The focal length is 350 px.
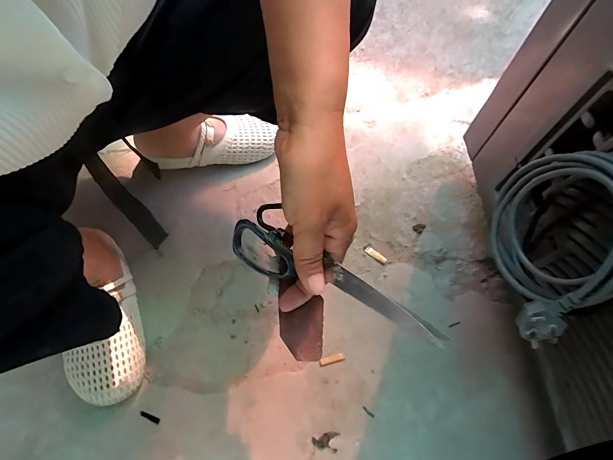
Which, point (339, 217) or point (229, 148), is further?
point (229, 148)

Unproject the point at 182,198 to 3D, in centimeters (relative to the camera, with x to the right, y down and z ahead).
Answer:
(-21.9, -5.5, 60.1)

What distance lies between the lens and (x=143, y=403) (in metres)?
0.46

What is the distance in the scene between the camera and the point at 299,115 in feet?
0.75

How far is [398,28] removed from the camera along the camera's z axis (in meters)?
0.77

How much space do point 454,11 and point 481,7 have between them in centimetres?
5.9

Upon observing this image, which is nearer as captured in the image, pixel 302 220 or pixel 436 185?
pixel 302 220

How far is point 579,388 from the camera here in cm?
36.2

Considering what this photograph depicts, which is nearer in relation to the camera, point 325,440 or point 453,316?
point 325,440

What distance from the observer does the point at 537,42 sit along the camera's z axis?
1.329 ft

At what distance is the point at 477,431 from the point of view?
457 millimetres

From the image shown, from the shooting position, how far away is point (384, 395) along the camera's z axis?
0.47 meters

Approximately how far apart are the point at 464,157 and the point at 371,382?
0.41 m

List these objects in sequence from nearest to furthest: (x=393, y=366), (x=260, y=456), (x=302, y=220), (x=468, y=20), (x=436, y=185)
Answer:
(x=302, y=220)
(x=260, y=456)
(x=393, y=366)
(x=436, y=185)
(x=468, y=20)

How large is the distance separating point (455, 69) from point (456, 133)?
6.31 inches

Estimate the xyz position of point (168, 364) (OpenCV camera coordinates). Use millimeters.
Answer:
(-197, 191, 486)

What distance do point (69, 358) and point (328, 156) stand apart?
1.481 feet

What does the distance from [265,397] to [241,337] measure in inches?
3.49

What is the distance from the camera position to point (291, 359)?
1.637 ft

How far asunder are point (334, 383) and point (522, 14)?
878mm

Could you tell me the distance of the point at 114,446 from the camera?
435mm

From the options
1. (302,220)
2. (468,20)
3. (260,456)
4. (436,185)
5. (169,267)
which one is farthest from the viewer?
(468,20)

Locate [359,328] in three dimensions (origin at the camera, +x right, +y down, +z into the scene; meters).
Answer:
(0.074, 0.140, 0.503)
